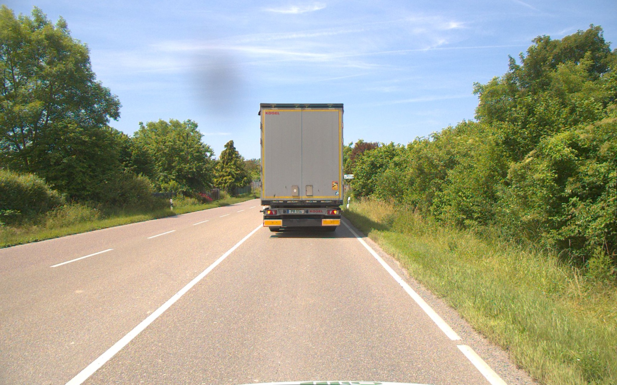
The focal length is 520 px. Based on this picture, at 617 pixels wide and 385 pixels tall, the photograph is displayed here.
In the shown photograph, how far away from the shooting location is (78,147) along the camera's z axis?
27.0 m

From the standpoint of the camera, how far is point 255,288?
796 centimetres

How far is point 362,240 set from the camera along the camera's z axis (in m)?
15.1

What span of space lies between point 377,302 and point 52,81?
2824 cm

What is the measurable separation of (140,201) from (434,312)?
28.3 m

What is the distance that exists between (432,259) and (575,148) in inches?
151

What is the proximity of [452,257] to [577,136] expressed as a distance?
131 inches

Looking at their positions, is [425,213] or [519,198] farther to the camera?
[425,213]

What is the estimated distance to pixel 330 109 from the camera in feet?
51.0

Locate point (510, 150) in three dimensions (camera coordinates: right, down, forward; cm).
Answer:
(567, -107, 1492)

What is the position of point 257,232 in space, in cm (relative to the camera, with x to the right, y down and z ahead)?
(-195, 144, 1806)

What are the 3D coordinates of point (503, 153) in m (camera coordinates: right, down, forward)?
(6.03, -1.09, 16.44)

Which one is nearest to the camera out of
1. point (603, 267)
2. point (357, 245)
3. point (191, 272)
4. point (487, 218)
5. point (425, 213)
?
point (191, 272)

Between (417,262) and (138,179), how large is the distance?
2716cm

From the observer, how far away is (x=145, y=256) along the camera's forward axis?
38.6ft

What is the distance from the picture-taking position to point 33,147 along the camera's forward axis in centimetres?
2833

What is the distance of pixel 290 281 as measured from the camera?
8527 mm

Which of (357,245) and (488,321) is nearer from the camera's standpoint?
(488,321)

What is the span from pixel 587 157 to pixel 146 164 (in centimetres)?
3059

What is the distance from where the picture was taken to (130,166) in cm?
3449

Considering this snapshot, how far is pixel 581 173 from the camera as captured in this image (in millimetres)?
10212

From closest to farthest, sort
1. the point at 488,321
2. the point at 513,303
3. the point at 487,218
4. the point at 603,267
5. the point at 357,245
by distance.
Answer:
the point at 488,321
the point at 513,303
the point at 603,267
the point at 357,245
the point at 487,218

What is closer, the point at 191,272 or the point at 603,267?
the point at 191,272
